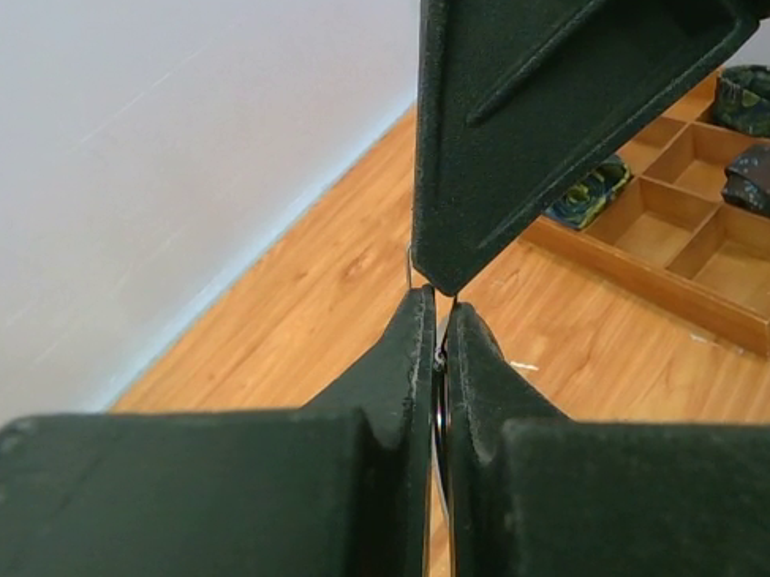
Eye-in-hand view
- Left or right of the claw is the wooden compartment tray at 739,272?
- Right.
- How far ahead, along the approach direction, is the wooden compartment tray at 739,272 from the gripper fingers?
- 9.1 in.
